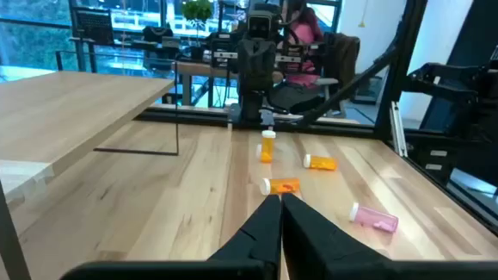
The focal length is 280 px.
(1) Left or right: where is the pink bottle at (382, 220) relative to the jaws? Tell me briefly.
Solution: Right, no doubt.
(2) Wrist camera view: which way, up or down, to aim the gripper at the pink bottle at (382, 220)? Tell me briefly.
Solution: Go down.
(3) camera to the pink bottle at (382, 220) distance pls
Tell me briefly.
Solution: 0.398 m or so.
